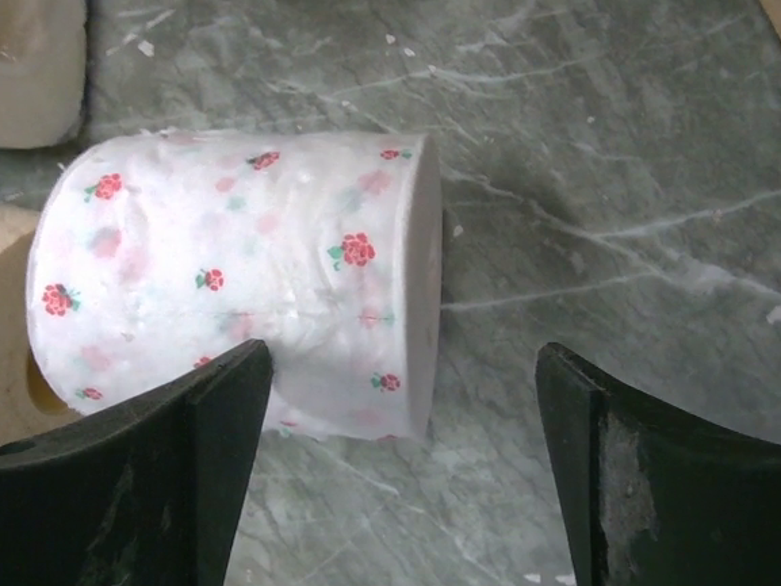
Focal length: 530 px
Prompt: To close the gap between the tan roll at pixel (22, 408) and the white paper towel roll at pixel (184, 245) by moving only the tan roll at pixel (22, 408), which way should the arm slide it in the image, right or left?
Response: Right.

Prompt: The arm must reach the white paper towel roll at pixel (184, 245), starting from the tan roll at pixel (22, 408); which direction across the image is that, left or right?
Response: Right.

Prompt: Sorting by position in the frame with the highest in the image listed first, which of the white paper towel roll at pixel (184, 245) or the tan roll at pixel (22, 408) comes first?
Response: The white paper towel roll.

Prompt: Once the picture is rotated 180 degrees, which would have the larger top-origin y pixel value, the tan roll at pixel (22, 408) or the white paper towel roll at pixel (184, 245)?
Response: The white paper towel roll.

